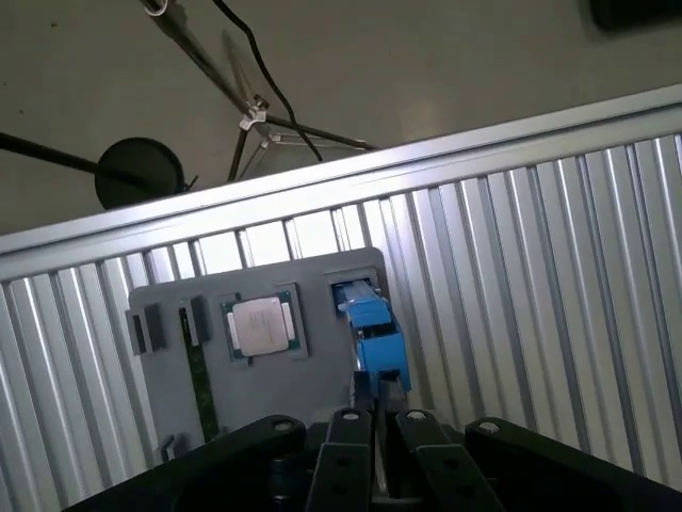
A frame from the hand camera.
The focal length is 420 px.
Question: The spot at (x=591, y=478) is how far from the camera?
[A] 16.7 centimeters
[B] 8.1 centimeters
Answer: B

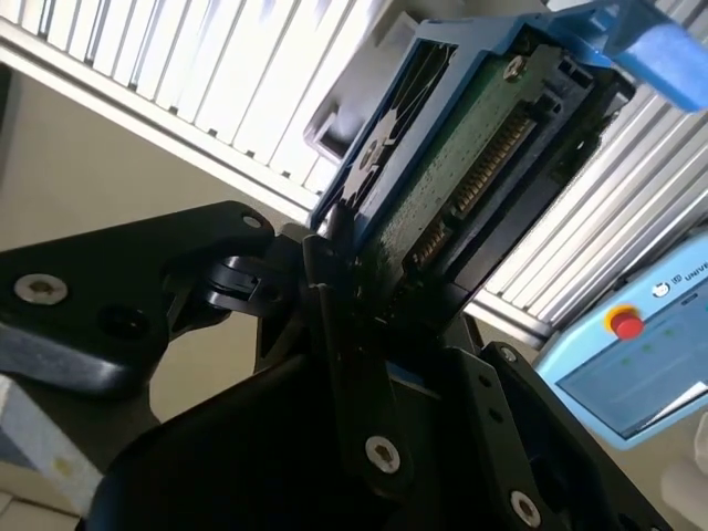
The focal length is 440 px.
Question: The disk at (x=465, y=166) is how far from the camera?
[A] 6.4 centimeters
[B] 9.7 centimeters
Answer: B

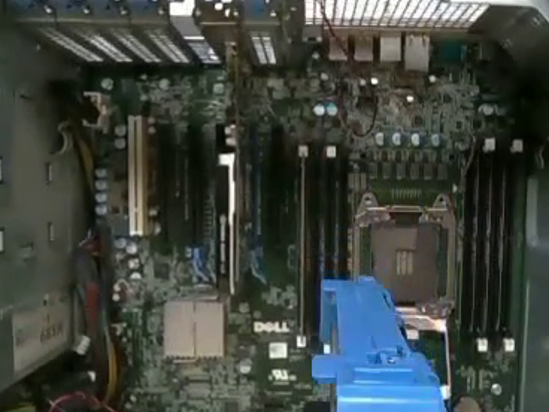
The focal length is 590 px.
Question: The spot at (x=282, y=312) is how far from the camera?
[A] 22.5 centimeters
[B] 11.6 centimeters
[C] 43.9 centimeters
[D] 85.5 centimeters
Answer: C

